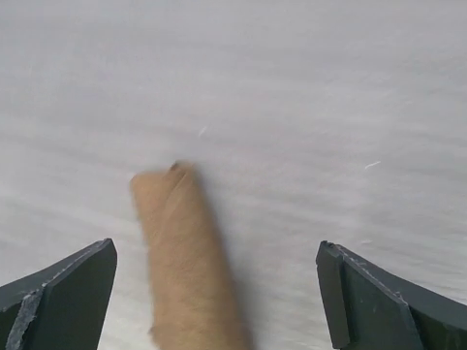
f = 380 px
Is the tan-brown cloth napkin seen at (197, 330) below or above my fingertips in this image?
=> below
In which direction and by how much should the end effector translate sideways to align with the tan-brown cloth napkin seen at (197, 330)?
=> left by 1.6 cm
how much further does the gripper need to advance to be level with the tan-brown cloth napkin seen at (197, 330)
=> approximately 2.3 cm
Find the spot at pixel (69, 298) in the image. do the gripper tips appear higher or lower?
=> higher
